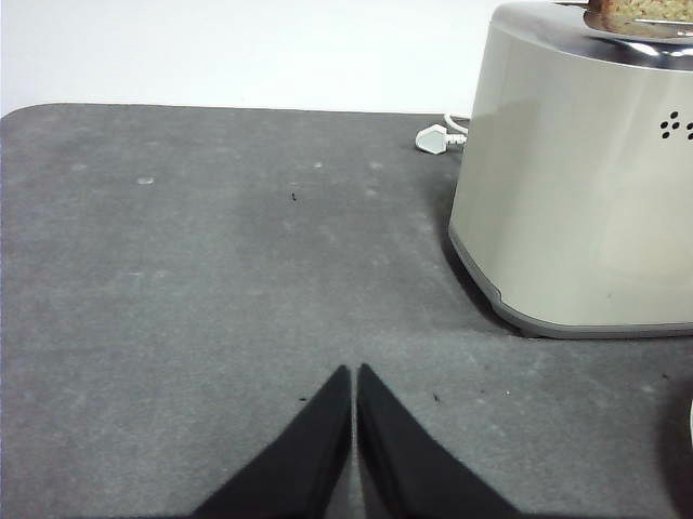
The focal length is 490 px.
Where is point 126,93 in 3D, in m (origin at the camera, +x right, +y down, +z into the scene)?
(-0.310, -0.227, 0.671)

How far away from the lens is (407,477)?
7.3 cm

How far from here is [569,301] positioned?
0.291 metres

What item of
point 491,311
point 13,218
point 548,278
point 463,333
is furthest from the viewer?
point 13,218

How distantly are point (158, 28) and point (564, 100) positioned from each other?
57.1 centimetres

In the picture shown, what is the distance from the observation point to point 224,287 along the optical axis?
13.73 inches

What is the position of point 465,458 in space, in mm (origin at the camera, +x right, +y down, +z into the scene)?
(55, 99, 245)

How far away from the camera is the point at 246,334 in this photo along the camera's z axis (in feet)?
1.013

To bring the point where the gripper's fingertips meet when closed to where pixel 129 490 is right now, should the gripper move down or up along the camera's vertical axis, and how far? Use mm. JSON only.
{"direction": "down", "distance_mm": 73}

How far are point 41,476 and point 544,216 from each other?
0.917ft

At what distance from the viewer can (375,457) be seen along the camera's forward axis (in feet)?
0.309

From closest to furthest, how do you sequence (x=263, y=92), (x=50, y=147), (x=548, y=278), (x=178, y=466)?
(x=178, y=466) < (x=548, y=278) < (x=50, y=147) < (x=263, y=92)

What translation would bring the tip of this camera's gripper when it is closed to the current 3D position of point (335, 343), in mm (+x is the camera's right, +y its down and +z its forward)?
(-13, 23, 184)

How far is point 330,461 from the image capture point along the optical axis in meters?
0.088

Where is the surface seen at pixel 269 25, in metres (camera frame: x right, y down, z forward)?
(-0.113, -0.309, 0.649)

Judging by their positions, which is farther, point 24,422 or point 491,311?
point 491,311

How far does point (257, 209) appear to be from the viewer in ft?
1.479

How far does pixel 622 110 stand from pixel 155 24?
1.962 feet

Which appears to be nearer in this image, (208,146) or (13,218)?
(13,218)

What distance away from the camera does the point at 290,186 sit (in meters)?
0.496

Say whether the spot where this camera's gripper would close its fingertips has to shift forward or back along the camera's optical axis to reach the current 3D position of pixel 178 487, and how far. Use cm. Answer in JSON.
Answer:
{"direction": "forward", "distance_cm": 10.0}

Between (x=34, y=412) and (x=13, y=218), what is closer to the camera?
(x=34, y=412)

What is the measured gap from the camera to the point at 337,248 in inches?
15.87

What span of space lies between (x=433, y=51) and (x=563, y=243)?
0.512 metres

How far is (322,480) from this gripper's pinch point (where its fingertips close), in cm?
4.4

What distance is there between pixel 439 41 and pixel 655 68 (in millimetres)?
524

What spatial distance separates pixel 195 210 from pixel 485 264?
0.856 feet
